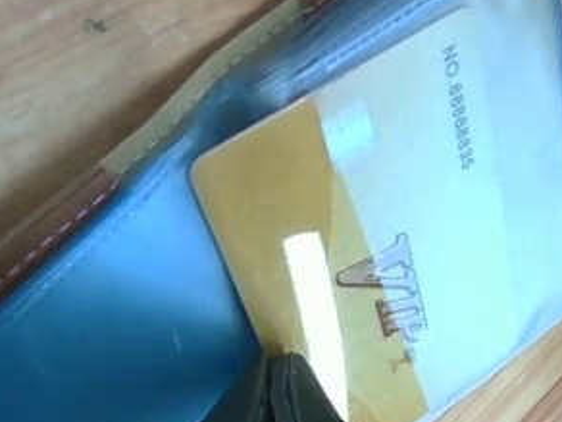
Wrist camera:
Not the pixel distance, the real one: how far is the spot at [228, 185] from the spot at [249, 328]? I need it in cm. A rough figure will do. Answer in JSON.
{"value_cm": 3}
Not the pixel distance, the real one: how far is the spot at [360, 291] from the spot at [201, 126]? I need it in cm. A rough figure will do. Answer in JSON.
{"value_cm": 4}
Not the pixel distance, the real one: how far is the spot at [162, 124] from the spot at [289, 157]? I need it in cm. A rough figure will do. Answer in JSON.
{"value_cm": 2}
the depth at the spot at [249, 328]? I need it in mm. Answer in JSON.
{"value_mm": 140}
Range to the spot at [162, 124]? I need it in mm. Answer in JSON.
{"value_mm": 126}
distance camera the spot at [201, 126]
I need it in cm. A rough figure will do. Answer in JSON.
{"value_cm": 12}
